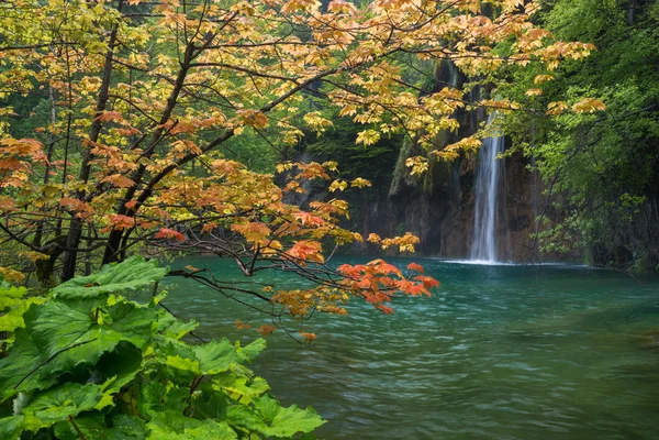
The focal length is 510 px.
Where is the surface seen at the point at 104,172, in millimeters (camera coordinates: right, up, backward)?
(-2191, 466, -4973)

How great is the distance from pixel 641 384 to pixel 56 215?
23.6 feet

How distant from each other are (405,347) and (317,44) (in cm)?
574

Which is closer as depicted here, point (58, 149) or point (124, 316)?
point (124, 316)

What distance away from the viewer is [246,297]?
1523cm

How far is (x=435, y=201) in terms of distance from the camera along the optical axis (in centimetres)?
3491

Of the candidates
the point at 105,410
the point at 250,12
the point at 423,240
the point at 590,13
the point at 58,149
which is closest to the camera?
the point at 105,410

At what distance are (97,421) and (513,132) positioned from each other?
1948 cm

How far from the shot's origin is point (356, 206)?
4184cm

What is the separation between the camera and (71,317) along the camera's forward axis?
176cm

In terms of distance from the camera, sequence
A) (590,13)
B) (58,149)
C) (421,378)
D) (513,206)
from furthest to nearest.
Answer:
(513,206), (590,13), (58,149), (421,378)

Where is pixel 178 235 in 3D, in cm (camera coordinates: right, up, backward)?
(-150, -16, -505)

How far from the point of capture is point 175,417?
166 centimetres

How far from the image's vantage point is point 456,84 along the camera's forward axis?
2945 centimetres

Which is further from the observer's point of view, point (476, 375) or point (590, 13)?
point (590, 13)

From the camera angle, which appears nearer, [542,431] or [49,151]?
[542,431]

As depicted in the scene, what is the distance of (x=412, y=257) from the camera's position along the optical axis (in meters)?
34.1

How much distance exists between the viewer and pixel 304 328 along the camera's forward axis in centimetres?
1052

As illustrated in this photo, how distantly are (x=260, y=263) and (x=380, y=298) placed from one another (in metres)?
20.9

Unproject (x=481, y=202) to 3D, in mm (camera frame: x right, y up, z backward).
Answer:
(8910, 997, -29859)

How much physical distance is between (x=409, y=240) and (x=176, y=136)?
9.69ft

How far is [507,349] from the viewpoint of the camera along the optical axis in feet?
28.2

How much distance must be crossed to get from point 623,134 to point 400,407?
11535 millimetres
